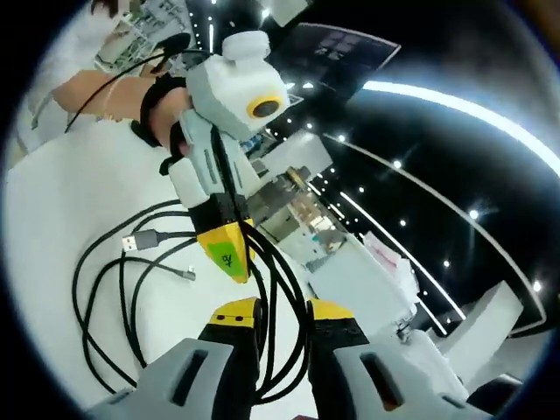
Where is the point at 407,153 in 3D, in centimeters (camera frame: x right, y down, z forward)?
(207.0, -100.2, 265.3)

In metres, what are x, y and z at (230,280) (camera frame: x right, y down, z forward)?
(-0.103, 0.123, 0.299)

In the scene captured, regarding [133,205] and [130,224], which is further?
[133,205]

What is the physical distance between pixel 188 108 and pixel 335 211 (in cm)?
599.9

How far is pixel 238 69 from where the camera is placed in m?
0.103

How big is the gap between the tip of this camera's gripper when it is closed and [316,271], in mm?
676

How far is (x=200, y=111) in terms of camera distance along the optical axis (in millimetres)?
109

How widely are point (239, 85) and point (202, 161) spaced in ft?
0.198

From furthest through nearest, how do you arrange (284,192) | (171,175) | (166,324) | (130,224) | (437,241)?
(437,241) → (284,192) → (130,224) → (166,324) → (171,175)

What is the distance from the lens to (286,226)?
412.8 cm

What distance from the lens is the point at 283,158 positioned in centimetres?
511.8

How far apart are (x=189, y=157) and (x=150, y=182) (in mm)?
238

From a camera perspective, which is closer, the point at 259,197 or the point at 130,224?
the point at 130,224

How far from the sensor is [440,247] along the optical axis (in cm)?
304.7

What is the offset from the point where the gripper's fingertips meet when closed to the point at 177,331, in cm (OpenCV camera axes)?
(-12.5, 6.8, 0.5)

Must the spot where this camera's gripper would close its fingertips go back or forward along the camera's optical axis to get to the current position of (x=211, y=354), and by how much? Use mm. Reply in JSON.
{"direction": "back", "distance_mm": 81}

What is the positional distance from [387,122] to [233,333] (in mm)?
3442

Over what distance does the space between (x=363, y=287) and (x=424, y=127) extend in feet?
8.532

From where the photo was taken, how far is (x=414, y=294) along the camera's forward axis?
0.578 metres

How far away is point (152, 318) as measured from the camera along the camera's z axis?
0.387 feet

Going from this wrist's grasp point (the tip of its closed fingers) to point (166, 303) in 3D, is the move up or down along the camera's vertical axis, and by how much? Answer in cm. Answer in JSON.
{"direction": "down", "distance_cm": 4.4}

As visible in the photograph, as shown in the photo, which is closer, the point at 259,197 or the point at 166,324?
the point at 166,324

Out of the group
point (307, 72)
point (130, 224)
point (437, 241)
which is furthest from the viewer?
point (437, 241)

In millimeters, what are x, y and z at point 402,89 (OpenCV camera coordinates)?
(1241, -1331, 1422)

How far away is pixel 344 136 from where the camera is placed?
4.151 metres

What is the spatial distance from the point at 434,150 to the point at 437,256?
275.1 cm

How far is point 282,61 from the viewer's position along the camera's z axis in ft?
2.244
